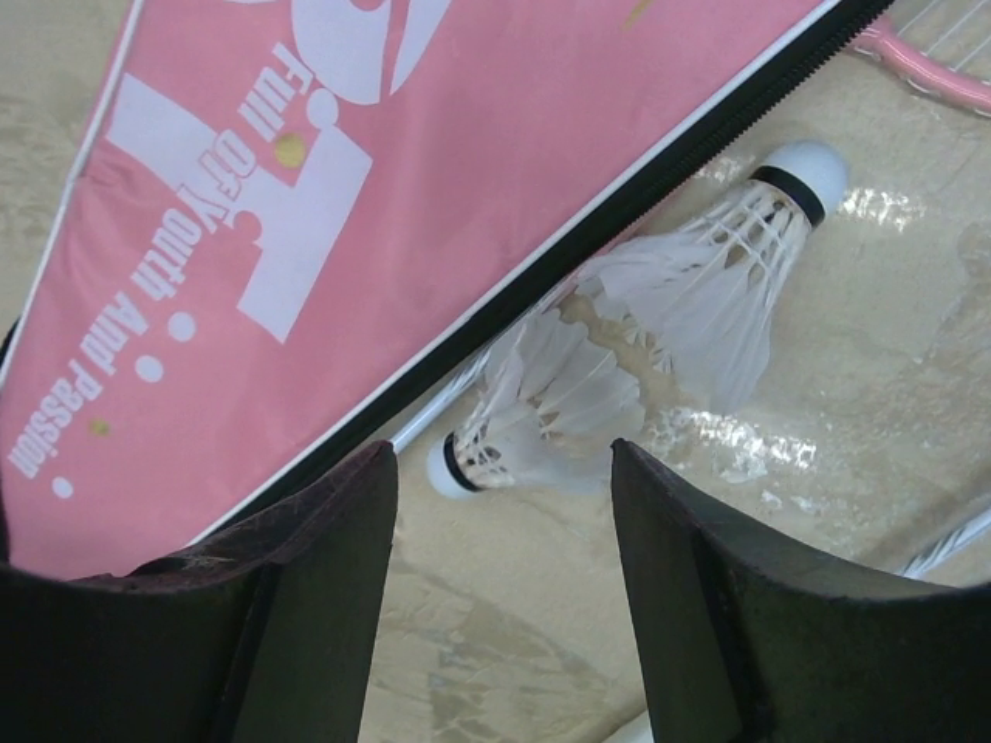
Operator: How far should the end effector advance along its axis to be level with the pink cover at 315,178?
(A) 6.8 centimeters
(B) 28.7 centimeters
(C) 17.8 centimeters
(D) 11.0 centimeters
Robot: D
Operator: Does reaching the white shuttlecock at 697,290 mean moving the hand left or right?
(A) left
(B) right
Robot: B
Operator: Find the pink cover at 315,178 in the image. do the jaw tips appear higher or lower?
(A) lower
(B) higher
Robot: A
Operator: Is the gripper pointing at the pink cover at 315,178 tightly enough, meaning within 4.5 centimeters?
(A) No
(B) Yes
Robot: A
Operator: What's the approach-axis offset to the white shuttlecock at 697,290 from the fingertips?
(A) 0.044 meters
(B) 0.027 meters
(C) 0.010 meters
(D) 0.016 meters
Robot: A
